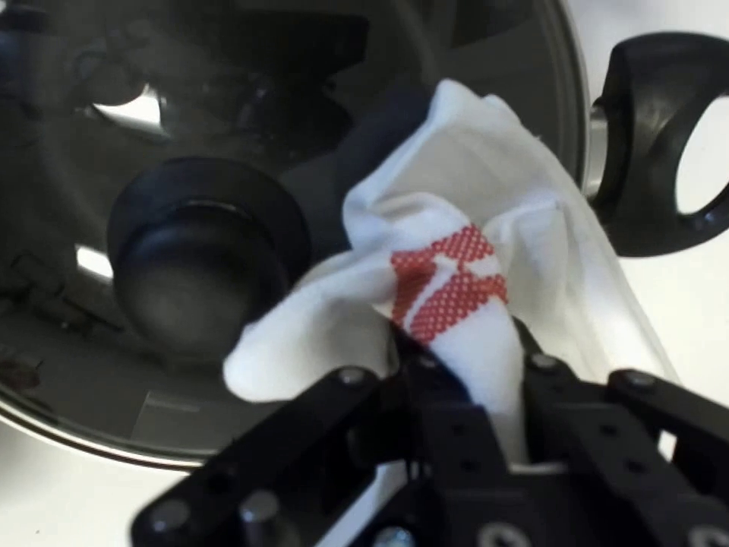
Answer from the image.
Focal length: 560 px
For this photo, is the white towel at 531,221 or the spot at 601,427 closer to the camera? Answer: spot at 601,427
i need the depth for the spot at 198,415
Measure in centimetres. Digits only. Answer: 27.4
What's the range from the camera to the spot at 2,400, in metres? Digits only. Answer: 0.235
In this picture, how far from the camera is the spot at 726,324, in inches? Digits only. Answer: 16.5
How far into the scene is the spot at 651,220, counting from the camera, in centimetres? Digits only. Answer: 28.0
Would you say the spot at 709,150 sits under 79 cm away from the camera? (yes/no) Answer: yes
